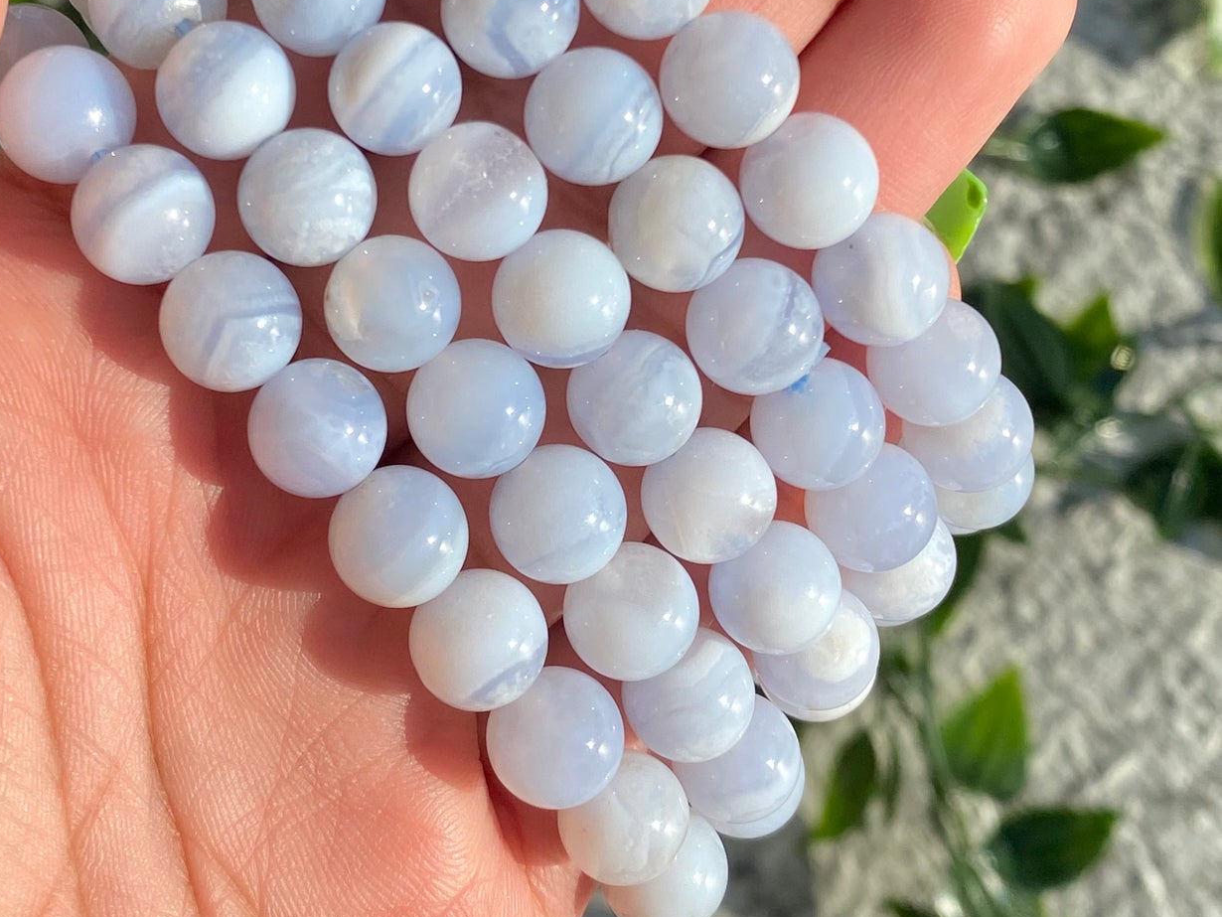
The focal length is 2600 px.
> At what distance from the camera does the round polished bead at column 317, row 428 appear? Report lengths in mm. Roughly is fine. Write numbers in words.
One hundred eighty-three millimetres.
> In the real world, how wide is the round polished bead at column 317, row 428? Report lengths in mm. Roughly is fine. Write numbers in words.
Ten millimetres.
